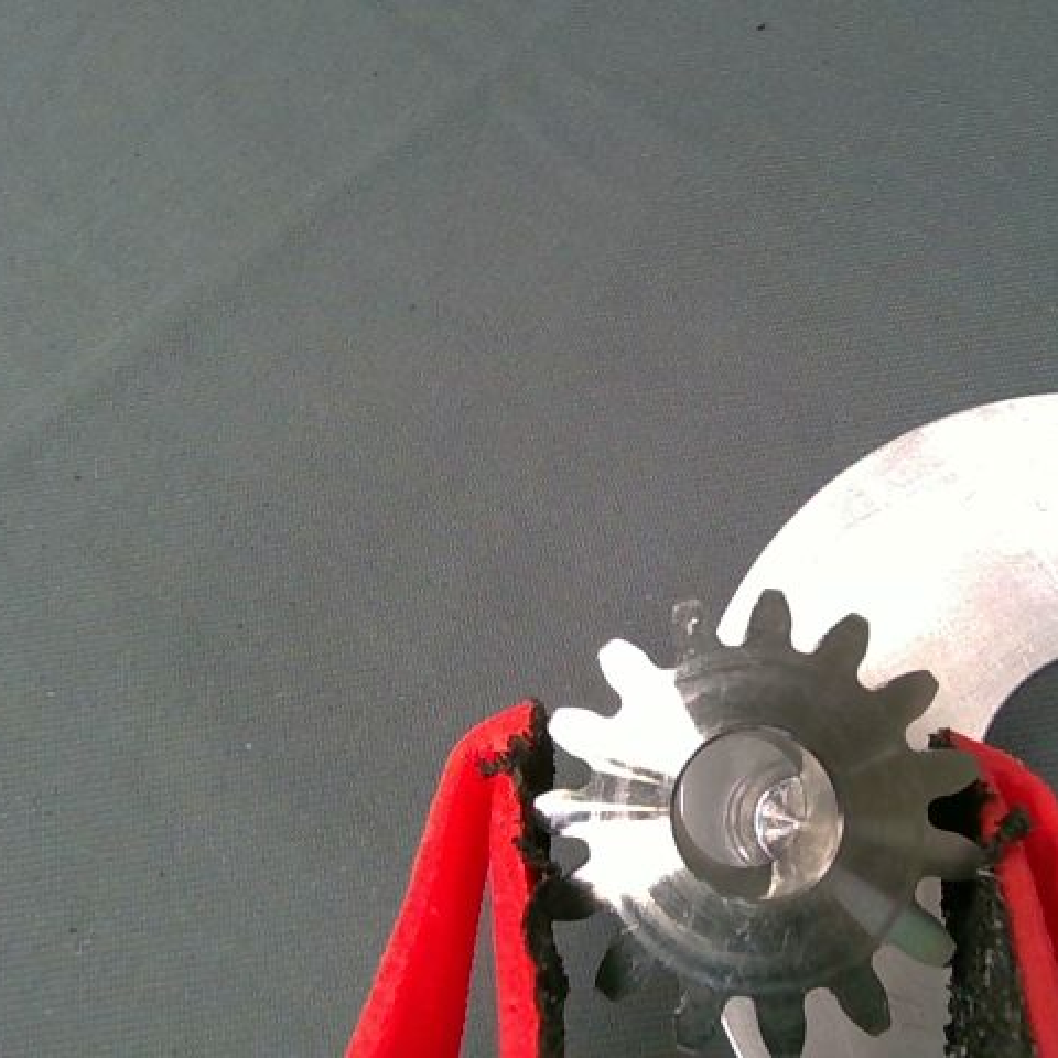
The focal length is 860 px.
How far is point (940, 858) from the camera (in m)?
0.076
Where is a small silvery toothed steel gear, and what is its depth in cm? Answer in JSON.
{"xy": [752, 814], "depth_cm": 7.5}
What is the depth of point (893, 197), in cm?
15.9
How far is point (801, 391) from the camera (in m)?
0.148
